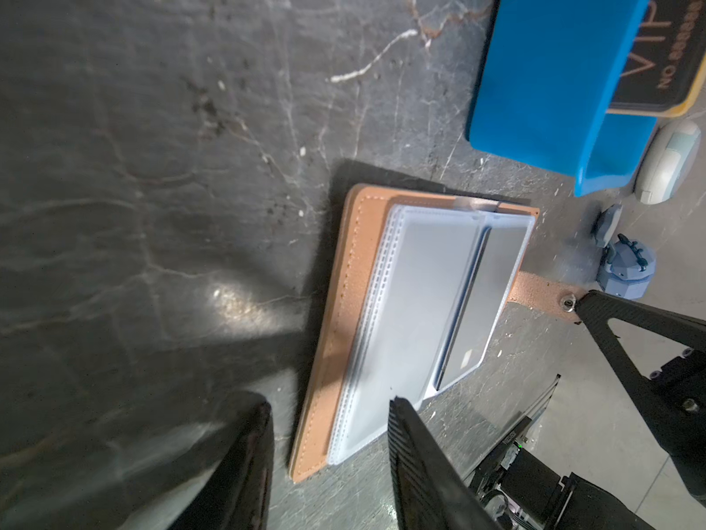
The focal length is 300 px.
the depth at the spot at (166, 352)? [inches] Around 2.6 in.
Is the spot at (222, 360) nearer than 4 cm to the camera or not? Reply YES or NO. NO.
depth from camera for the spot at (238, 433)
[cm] Around 9.0 cm.
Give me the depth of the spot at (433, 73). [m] Around 0.093 m.
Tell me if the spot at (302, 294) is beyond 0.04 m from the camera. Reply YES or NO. YES.
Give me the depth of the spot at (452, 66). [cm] Around 9.8 cm.
